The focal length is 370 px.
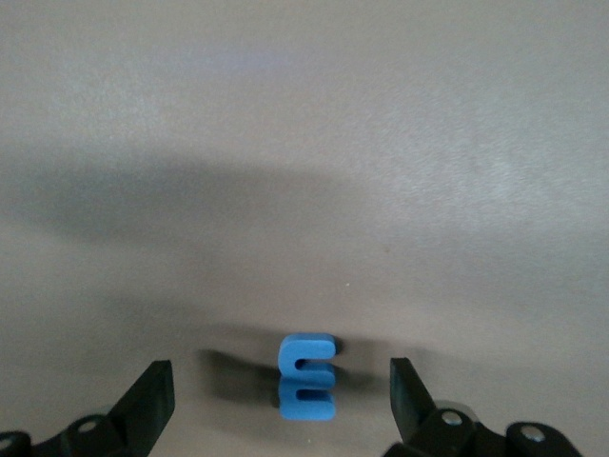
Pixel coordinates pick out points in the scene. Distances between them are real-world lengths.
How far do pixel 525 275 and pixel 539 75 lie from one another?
0.081m

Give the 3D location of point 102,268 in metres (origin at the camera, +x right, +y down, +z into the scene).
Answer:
(-0.089, 0.016, 0.159)

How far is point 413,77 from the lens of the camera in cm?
14.5

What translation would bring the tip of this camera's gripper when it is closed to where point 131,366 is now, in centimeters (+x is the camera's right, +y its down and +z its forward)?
(-6.8, 0.1, 0.0)

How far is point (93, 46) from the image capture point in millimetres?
147

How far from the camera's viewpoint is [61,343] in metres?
0.164

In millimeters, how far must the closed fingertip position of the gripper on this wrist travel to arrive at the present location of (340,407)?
33

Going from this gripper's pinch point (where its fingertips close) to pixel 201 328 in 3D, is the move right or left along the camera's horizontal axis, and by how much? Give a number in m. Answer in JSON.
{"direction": "left", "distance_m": 0.035}

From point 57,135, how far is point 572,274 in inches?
8.79

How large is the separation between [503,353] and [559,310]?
2.9 centimetres

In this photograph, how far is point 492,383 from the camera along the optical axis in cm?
16.1

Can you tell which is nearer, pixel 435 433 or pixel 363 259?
pixel 435 433

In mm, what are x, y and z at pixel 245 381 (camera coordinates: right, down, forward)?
(-27, 67, 164)

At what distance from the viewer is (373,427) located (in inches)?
6.49

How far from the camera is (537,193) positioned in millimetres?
150

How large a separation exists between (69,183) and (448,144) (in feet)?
0.519

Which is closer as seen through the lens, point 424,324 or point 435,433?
point 435,433

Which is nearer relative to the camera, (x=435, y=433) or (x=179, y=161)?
(x=435, y=433)

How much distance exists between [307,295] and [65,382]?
0.388 ft

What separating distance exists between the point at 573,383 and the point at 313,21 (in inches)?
7.40

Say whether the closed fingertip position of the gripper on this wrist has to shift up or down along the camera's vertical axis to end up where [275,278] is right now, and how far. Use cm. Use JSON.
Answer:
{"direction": "up", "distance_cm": 3.9}

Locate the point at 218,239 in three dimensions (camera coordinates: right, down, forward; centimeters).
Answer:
(-3.7, 0.4, 15.6)

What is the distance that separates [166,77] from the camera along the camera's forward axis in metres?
0.148

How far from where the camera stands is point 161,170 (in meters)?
0.153

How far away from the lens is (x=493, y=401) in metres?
0.162
